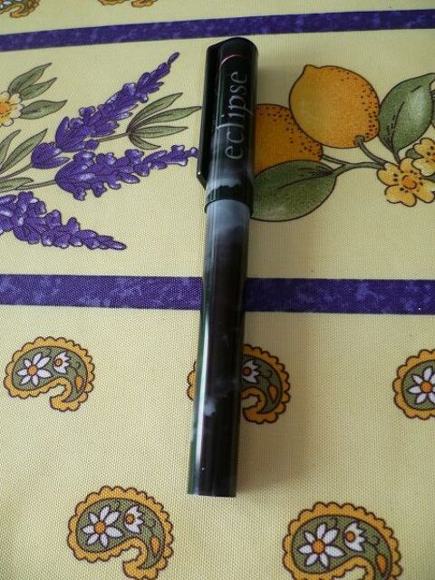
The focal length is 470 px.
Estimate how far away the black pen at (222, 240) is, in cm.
13.2
